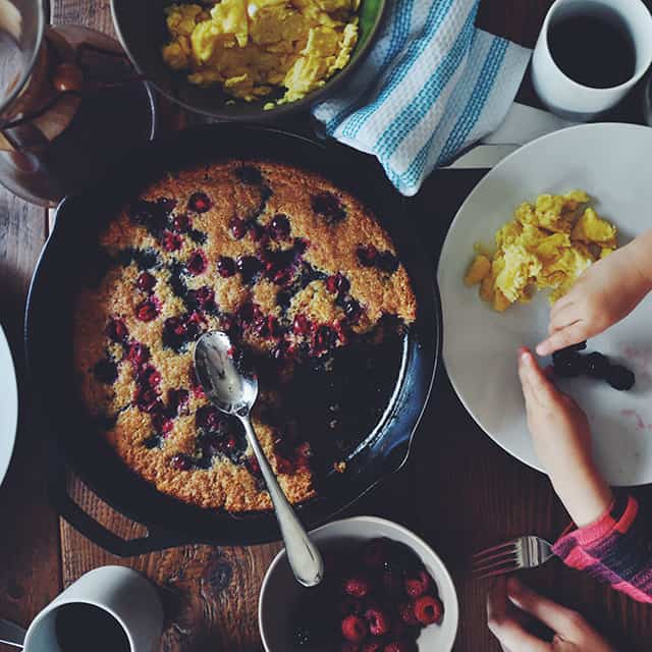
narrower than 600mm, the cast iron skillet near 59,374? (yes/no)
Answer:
yes
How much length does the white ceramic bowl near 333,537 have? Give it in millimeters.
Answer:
137
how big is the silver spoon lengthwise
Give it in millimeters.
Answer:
198
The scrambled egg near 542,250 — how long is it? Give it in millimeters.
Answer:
108
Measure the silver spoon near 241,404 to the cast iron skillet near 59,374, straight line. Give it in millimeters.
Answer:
139
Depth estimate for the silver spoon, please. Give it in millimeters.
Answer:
894
